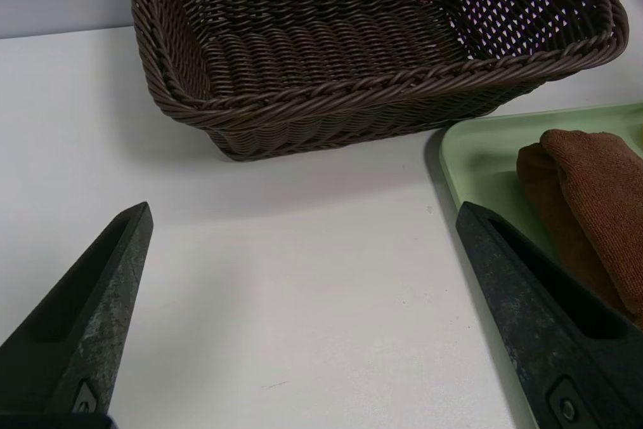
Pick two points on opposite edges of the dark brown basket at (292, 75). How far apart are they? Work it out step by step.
True size ≈ 24.5 cm
Opposite edges: (147, 80), (550, 80)
Size in the image = 550 - 147 = 403 px
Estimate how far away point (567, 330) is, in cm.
7.5
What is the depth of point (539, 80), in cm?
25.5
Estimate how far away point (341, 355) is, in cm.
26.3
